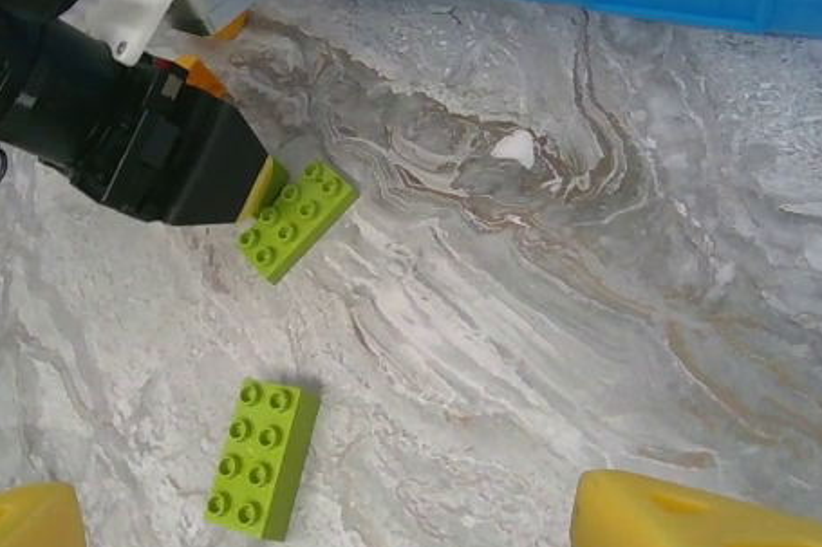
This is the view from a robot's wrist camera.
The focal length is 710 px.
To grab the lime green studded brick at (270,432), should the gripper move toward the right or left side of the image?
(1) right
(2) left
(2) left
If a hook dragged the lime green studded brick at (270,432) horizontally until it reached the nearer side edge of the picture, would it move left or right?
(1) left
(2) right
(1) left
